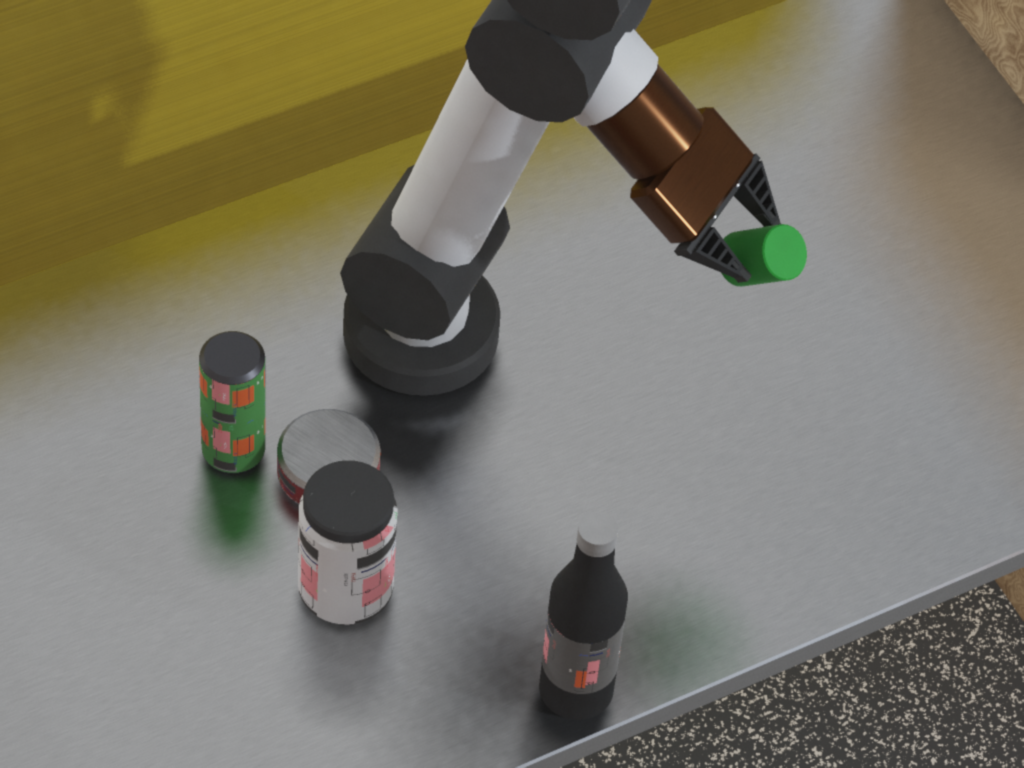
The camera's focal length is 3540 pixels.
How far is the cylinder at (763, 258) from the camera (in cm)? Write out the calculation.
Actual size ~ 4.2 cm
Edges: (759, 228), (766, 282)
Size in the image = sqrt((766 - 759)**2 + (282 - 228)**2) = 54 px
Depth = focal length * actual size / size in the image = 3540 * 4.2 / 54 = 275.3 cm
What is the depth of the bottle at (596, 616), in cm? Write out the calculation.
Actual size ~ 5.9 cm
Edges: (548, 609), (624, 621)
Size in the image = sqrt((624 - 548)**2 + (621 - 609)**2) = 77 px
Depth = focal length * actual size / size in the image = 3540 * 5.9 / 77 = 271.2 cm
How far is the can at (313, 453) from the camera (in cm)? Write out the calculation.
Actual size ~ 8.6 cm
Edges: (277, 468), (372, 429)
Size in the image = sqrt((372 - 277)**2 + (468 - 429)**2) = 103 px
Depth = focal length * actual size / size in the image = 3540 * 8.6 / 103 = 295.6 cm
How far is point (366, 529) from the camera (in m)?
2.747
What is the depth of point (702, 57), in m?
3.226
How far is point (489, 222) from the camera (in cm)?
283.6
